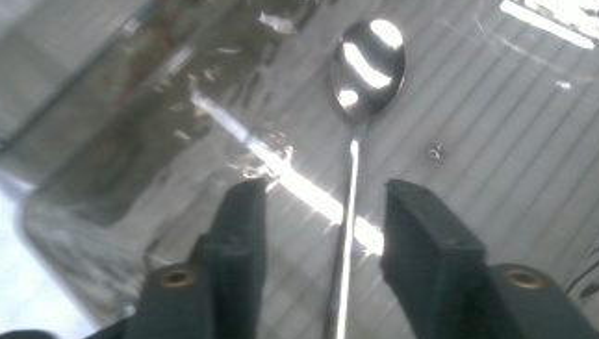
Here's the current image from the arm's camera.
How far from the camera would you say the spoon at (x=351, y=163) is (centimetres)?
19.3 cm.

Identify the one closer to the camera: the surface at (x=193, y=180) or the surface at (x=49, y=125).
The surface at (x=49, y=125).

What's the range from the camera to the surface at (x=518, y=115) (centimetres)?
19.6 cm.

